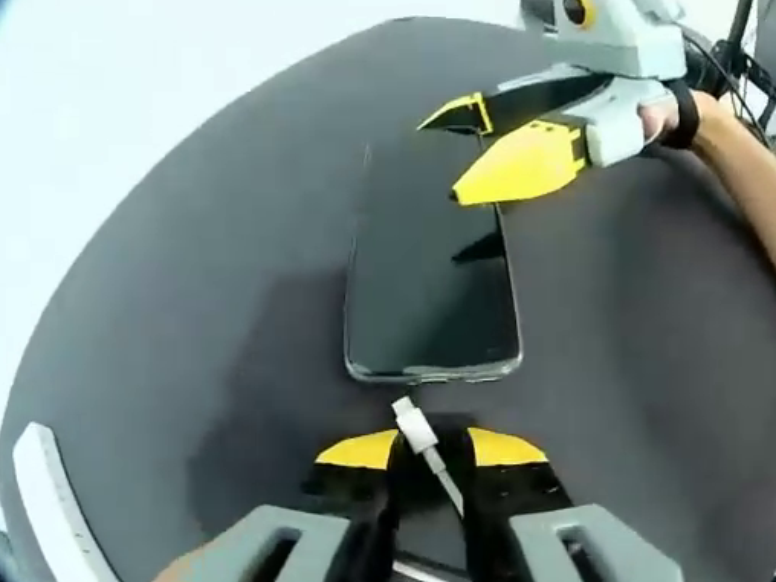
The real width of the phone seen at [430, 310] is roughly 78 mm.
